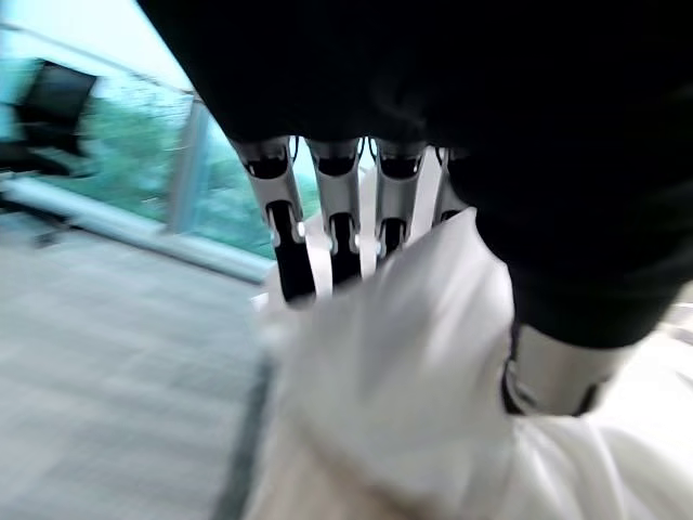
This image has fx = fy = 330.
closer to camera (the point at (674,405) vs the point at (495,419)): point at (495,419)
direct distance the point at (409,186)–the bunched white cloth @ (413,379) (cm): 7
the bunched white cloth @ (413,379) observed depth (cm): 11
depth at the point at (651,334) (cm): 7
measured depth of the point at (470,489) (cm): 10
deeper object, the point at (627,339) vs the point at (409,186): point at (409,186)
